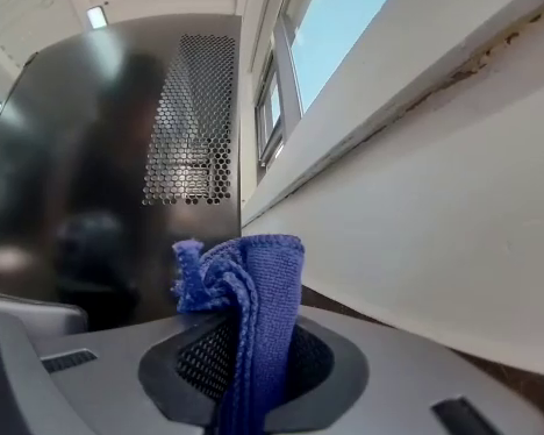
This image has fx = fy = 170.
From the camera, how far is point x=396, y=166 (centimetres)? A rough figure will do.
Measured from the camera, point x=396, y=166 is 15 cm away.
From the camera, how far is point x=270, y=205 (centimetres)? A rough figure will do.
Measured from the camera, point x=270, y=205 is 57 cm away.
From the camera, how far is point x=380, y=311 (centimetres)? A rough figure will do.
Measured from the camera, point x=380, y=311 is 16 cm away.
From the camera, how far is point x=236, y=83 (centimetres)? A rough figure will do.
Measured from the camera, point x=236, y=83 is 13 cm away.
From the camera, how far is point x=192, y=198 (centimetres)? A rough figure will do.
Measured from the camera, point x=192, y=198 is 12 cm away.
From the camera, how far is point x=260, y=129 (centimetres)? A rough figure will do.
Measured from the camera, point x=260, y=129 is 202 cm away.
